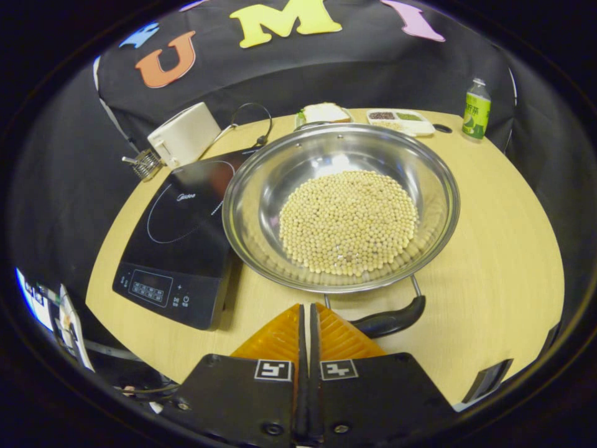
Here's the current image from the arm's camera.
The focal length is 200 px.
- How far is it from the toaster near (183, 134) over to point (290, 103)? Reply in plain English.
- Between the toaster near (183, 134) and point (290, 103), the distance is 40.3 centimeters.
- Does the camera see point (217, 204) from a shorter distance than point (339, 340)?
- No.
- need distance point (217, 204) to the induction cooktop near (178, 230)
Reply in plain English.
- Measured in 3D, the distance from point (217, 204) to the induction cooktop near (178, 230) is 7.2 centimeters.
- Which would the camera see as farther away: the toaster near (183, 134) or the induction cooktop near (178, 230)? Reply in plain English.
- Between the toaster near (183, 134) and the induction cooktop near (178, 230), the object deeper in the scene is the toaster.
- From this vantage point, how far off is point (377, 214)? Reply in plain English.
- Point (377, 214) is at a depth of 23.6 centimeters.
